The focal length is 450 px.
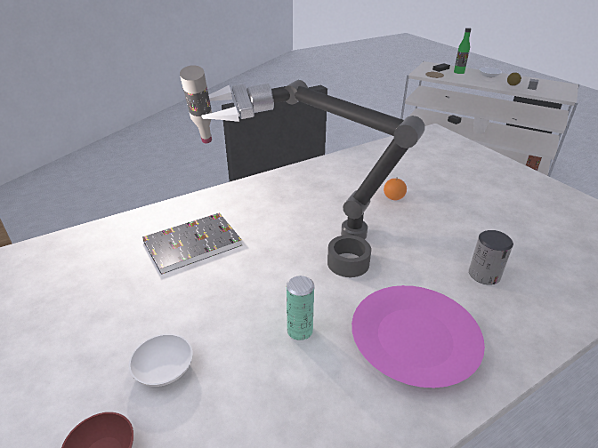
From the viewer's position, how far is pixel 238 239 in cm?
113.7

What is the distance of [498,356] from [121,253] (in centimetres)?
89.0

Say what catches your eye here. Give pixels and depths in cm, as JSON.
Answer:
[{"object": "bowl", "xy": [160, 360], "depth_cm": 85.4}, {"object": "book", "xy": [191, 242], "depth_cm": 112.7}, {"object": "plate", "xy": [417, 336], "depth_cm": 90.2}]

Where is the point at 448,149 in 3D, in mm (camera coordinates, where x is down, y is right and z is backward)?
(-268, 541, -1599)

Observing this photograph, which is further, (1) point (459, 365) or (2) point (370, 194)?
(2) point (370, 194)

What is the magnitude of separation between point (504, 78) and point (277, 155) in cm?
135.8

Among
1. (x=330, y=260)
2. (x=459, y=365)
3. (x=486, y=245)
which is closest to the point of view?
(x=459, y=365)

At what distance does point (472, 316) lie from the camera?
0.92 m

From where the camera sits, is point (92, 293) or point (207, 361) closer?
point (207, 361)

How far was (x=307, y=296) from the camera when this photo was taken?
826 mm

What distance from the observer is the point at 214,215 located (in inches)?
48.16

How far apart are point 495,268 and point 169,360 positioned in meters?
0.72

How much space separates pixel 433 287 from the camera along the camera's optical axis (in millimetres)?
1023

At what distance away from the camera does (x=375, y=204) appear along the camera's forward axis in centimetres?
130.7

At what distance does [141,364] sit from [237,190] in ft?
2.12

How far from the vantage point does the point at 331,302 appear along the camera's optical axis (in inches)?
38.71

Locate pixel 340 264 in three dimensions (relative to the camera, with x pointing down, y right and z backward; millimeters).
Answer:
(94, 96, -1034)

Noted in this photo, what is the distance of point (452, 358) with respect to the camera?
2.804ft
